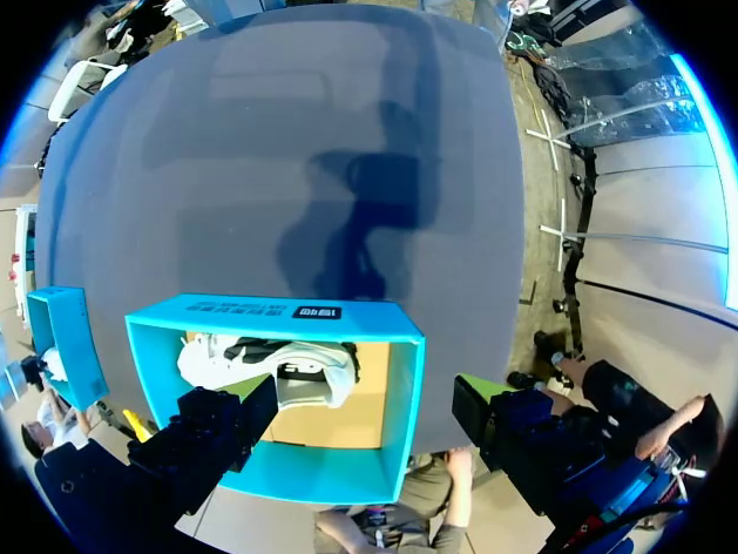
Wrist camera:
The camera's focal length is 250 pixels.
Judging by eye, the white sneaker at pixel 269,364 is 10.6 inches from the camera.
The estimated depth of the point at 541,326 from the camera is 51.5 inches.
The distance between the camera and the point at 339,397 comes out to 10.0 inches.
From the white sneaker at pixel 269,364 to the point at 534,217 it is 59.9 inches.
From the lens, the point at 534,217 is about 47.6 inches away.
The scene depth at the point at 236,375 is 10.8 inches.
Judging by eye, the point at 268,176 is 13.0 inches from the camera.
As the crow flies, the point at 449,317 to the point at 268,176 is 14.1 inches.
